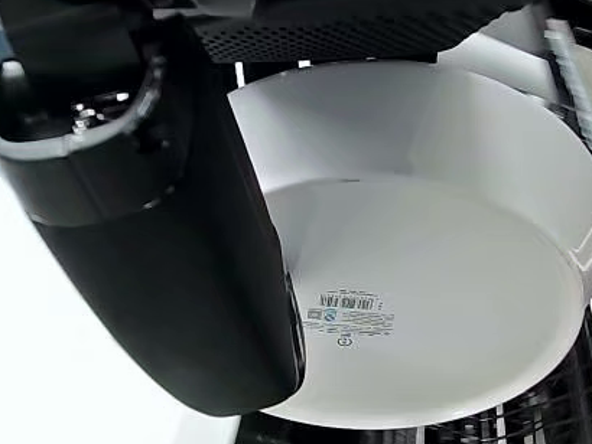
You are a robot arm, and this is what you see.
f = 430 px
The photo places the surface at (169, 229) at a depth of 5.7 centimeters.
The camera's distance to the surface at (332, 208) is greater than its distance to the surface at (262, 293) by 2.3 centimeters.
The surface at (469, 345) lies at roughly 12.4 centimeters from the camera.
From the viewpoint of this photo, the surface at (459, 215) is 9.4 centimeters away.
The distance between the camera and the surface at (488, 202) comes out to 9.2 centimeters.
